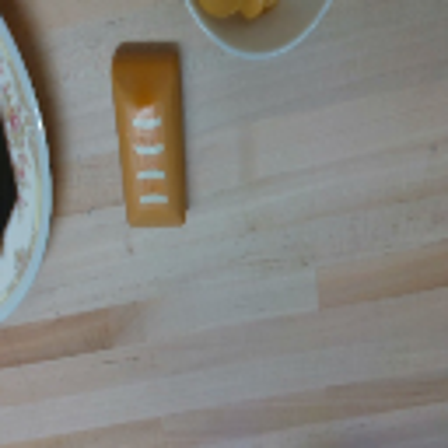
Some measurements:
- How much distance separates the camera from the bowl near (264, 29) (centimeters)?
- 27.7 cm from the camera.
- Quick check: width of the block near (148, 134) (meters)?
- It's about 0.046 m across.
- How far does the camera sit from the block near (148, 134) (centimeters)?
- 31.7 cm, roughly.
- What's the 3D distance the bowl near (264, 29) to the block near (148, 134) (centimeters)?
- It's about 10.0 cm.
